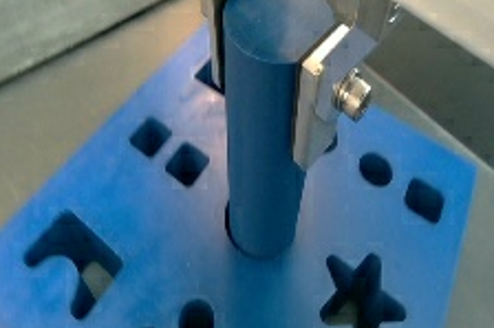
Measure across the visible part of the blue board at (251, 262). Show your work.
True span ≈ 24.5 cm
Endpoints: (23, 211), (447, 307)
Apparent span = √((447 − 23)² + (307 − 211)²) = 435 px
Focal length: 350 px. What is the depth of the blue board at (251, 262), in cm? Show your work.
Distance = focal length × true span ÷ apparent span = 350 × 24.5 ÷ 435 = 19.7 cm
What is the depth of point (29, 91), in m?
0.321
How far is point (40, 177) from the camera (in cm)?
27.5
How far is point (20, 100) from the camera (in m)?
0.315
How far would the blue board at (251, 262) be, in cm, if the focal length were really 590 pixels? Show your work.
Distance = focal length × true span ÷ apparent span = 590 × 24.5 ÷ 435 = 33.2 cm
